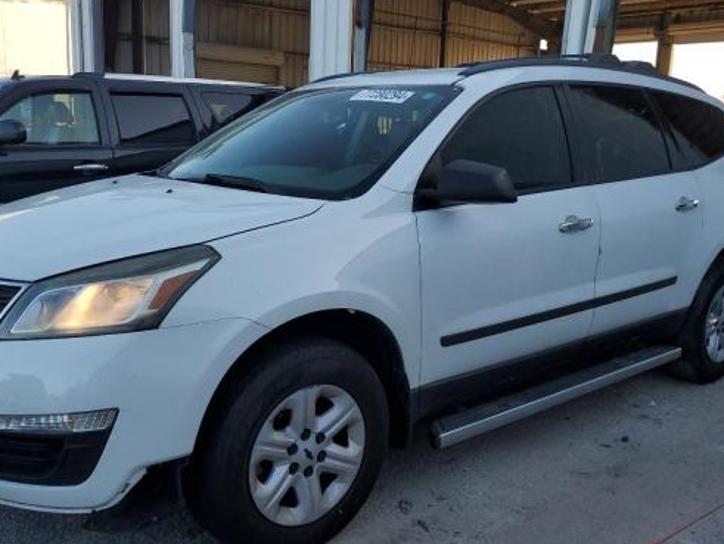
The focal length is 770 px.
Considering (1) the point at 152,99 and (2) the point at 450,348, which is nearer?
(2) the point at 450,348

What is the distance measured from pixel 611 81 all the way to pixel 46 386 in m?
3.08

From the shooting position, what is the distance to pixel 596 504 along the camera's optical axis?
125 inches

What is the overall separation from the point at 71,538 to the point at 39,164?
394cm

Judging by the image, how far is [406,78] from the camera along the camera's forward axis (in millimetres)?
3603

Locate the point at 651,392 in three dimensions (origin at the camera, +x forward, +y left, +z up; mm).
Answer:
(4549, -1681, -705)

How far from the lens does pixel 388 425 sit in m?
2.91

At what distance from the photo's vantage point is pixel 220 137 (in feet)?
12.7

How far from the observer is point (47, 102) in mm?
6095

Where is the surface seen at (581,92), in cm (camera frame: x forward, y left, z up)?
(377, -105, 86)

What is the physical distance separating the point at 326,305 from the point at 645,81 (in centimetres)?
256

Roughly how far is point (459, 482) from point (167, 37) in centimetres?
1818

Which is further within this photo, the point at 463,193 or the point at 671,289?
the point at 671,289

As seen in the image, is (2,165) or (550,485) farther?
(2,165)

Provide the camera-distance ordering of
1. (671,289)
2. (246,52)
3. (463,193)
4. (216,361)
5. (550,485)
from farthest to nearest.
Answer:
1. (246,52)
2. (671,289)
3. (550,485)
4. (463,193)
5. (216,361)

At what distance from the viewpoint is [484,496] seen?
3.23 meters

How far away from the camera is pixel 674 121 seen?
432 centimetres

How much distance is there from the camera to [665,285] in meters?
4.10

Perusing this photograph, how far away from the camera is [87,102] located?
20.4 ft

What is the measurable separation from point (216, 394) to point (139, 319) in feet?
1.17

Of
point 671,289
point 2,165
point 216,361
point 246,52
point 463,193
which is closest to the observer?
point 216,361

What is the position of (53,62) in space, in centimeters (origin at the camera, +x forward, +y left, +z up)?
(3207, 1292, 877)

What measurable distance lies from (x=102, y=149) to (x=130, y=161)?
0.24 meters
